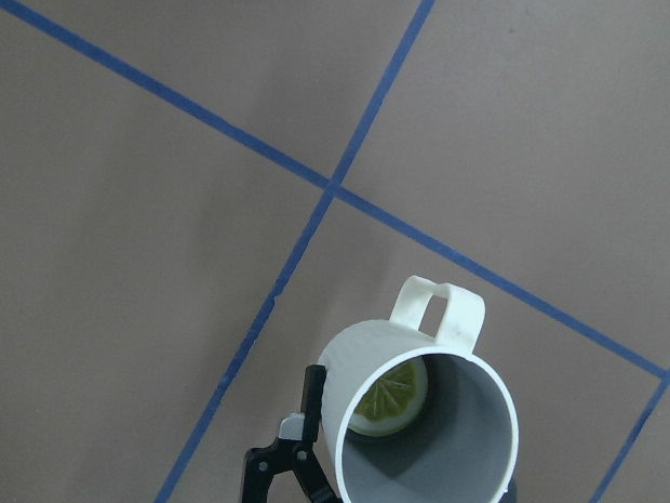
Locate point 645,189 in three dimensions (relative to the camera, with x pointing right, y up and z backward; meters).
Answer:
(0.290, 0.058, -0.467)

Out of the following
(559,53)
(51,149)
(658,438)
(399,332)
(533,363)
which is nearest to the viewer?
(399,332)

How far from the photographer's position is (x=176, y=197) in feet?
1.31

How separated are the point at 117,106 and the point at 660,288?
514 mm

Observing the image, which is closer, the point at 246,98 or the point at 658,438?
the point at 246,98

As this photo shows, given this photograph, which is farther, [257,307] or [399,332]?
[257,307]

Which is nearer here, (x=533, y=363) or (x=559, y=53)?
(x=559, y=53)

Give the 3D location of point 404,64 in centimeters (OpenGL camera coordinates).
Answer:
(5.7, 15.4, -41.6)

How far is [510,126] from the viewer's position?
438mm

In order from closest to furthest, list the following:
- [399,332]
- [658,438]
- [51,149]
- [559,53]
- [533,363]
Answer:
[399,332]
[51,149]
[559,53]
[533,363]
[658,438]

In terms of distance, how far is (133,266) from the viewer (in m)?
0.40

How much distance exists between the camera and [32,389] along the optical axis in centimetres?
40.3

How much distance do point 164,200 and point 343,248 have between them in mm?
149

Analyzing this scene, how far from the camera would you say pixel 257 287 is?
0.42 m

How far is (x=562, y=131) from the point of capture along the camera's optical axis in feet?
1.46

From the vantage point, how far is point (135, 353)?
41.2cm

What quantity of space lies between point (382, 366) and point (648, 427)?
0.44 meters

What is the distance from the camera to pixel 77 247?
39.4cm

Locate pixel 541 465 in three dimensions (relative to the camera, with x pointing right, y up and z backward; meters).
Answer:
(0.203, -0.210, -0.489)

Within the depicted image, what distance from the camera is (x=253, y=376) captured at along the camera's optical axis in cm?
43.1

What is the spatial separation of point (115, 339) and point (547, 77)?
0.43m

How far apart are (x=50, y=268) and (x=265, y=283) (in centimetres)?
16.7

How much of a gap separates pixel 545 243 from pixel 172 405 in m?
0.36
